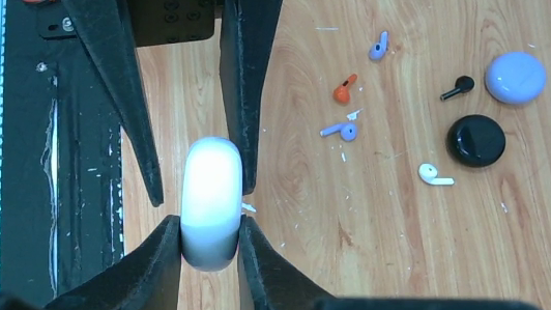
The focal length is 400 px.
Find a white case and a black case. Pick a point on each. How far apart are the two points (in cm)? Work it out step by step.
White case: at (211, 186), depth ≈ 12.9 cm
Black case: at (475, 139), depth ≈ 35.8 cm
Gap across the image ≈ 23.0 cm
Depth gap = 35.8 − 12.9 = 22.9 cm
Total distance = √(gap across the image² + depth gap²) = √(23.0² + 22.9²) = 32.5 cm
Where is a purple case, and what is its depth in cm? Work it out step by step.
Position in the image: (514, 76)
Edge pixels: (515, 52), (515, 104)
Size in the image = 104 − 52 = 52 px
True size ≈ 4.9 cm
Depth = focal length × true size ÷ size in the image = 400 × 4.9 ÷ 52 = 37.7 cm
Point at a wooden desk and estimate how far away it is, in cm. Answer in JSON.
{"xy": [397, 270], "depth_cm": 36.0}
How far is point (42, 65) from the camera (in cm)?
40.1
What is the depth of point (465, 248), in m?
0.361
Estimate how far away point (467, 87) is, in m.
0.378
